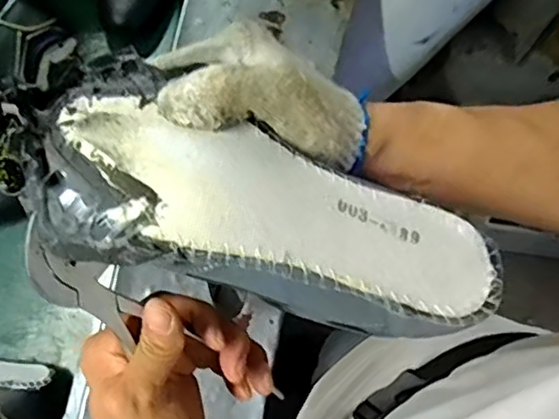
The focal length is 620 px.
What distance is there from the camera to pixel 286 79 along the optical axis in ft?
1.061

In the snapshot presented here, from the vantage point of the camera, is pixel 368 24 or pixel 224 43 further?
pixel 368 24

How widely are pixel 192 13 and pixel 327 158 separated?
23.55 inches

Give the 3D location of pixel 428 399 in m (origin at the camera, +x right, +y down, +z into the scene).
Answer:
(0.095, 0.124, 0.420)

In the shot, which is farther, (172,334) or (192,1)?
(192,1)

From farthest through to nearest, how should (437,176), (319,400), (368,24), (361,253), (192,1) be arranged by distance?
1. (368,24)
2. (192,1)
3. (319,400)
4. (437,176)
5. (361,253)

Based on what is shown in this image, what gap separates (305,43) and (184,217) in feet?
2.099

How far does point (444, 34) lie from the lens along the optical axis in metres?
1.119

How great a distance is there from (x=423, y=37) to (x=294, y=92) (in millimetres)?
848

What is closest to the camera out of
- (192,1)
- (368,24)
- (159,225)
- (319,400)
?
(159,225)

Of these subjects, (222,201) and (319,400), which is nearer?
(222,201)

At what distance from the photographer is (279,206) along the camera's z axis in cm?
31.7

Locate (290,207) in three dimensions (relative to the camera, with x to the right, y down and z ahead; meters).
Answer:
(0.004, -0.001, 0.321)

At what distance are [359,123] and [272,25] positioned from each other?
566 millimetres

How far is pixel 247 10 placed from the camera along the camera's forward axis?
88.5cm

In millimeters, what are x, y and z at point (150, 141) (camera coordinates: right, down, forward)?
(-66, -34, 307)

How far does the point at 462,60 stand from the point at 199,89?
1287mm

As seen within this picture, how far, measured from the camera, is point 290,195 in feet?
1.059

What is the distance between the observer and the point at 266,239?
0.310 metres

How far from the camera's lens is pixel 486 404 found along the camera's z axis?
14.36 inches

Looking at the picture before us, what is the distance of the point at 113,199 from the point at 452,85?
54.00 inches

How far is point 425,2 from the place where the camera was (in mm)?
1074

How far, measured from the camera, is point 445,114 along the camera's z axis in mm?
376
